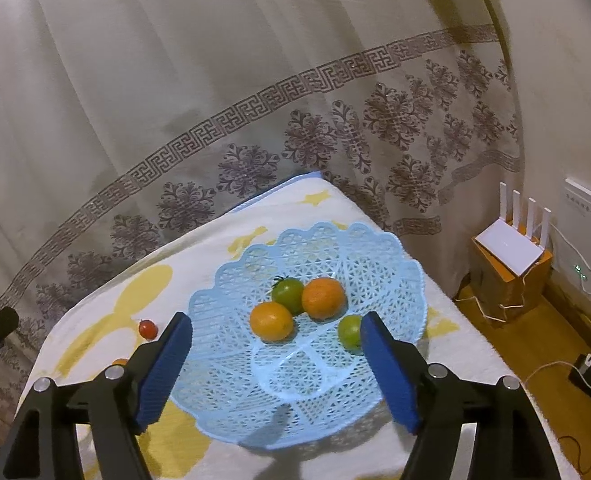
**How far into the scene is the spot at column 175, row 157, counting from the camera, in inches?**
20.2 in

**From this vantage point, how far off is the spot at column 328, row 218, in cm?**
36.8 cm

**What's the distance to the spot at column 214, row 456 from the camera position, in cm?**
17.2 cm

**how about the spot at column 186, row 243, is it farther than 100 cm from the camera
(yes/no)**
no

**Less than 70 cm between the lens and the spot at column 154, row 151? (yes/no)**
yes

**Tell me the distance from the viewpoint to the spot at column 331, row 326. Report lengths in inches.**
9.3 in

